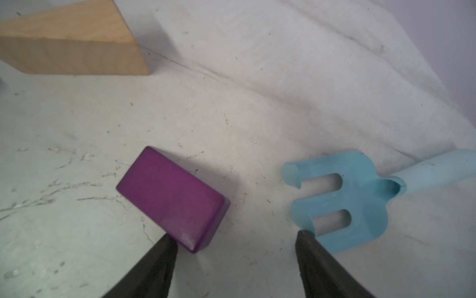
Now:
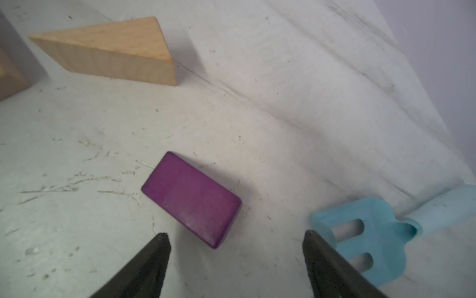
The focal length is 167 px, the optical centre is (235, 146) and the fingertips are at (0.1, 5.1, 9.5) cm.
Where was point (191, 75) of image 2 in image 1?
[165, 62]
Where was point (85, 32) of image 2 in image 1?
[28, 21]
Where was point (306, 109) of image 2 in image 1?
[293, 82]
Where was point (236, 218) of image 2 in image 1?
[226, 212]
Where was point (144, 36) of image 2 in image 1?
[99, 18]
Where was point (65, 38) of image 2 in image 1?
[5, 30]
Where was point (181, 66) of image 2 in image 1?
[153, 53]
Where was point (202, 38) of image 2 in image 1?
[172, 19]
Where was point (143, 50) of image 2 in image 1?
[101, 34]
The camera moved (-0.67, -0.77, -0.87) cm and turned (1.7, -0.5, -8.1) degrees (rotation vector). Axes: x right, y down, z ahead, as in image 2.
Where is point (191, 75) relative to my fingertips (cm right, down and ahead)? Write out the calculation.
In image 1: (165, 62)
Lens distortion: small
Without the rotation = (165, 62) rotated by (-1.7, 0.5, 8.1) degrees = (180, 60)
Shift in y = 60 − 75 = -15 px
Pixels from centre = 60 − 146 = -86 px
Depth = (focal length × move down − pixels from centre × move ahead) ÷ shift = (167 × (-0.77) − (-86) × (-0.87)) ÷ (-15) = (-128.59 − 74.82) ÷ (-15) = -203.41 ÷ (-15) = 13.6 cm
Right of the camera ≈ -3.6 cm
Down from the camera ≈ -5.3 cm
From the fingertips = (right, down, depth) − fingertips = (-3.6, -5.3, 13.6) − (0.1, 5.1, 9.5) = (-3.7, -10.4, 4.1) cm
If I closed now, would that point be between the fingertips? no
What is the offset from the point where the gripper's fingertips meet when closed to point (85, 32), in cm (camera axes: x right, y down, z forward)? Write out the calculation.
In image 1: (28, 21)
Lens distortion: small
Without the rotation = (28, 21) rotated by (-1.7, 0.5, 8.1) degrees = (55, 3)
Shift in x = 55 − 85 = -30 px
Pixels from centre = 55 − 235 = -180 px
Depth = (focal length × move right − pixels from centre × move ahead) ÷ shift = (167 × (-0.67) − (-180) × (-0.87)) ÷ (-30) = (-111.89 − 156.6) ÷ (-30) = -268.49 ÷ (-30) = 8.9 cm
Right of the camera ≈ -8.0 cm
Down from the camera ≈ -5.7 cm
From the fingertips = (right, down, depth) − fingertips = (-8.0, -5.7, 8.9) − (0.1, 5.1, 9.5) = (-8.1, -10.8, -0.6) cm
If I closed now, would that point be between the fingertips? no
